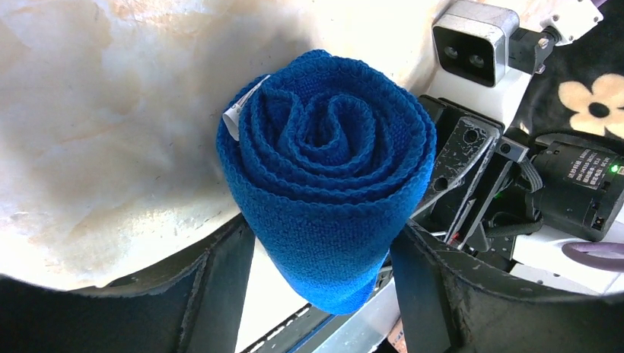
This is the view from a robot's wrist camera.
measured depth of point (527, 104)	20.8 inches.
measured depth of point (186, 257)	3.7 inches.
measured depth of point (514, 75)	7.6 inches.
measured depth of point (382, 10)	6.1 inches.
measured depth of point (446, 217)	8.4 inches.
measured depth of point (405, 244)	4.6 inches.
